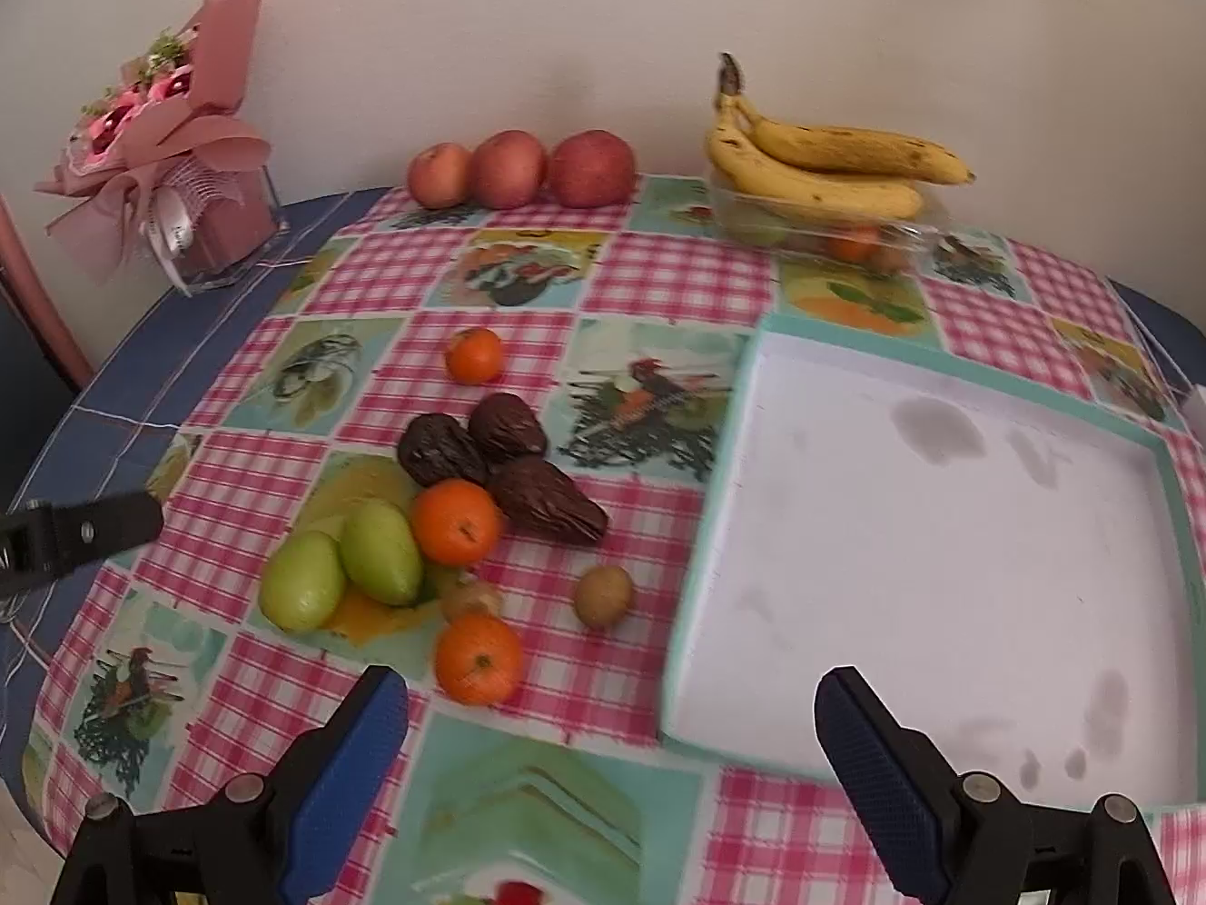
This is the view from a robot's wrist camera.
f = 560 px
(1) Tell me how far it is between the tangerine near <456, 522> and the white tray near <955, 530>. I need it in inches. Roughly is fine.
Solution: Straight line: 9 inches.
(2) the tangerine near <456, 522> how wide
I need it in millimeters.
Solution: I'd put it at 37 millimeters.
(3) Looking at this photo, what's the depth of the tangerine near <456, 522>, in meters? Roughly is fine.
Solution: That's 0.23 meters.
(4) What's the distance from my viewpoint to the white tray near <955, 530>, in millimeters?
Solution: Depth: 230 millimeters.
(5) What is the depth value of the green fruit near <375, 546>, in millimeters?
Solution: That's 220 millimeters.
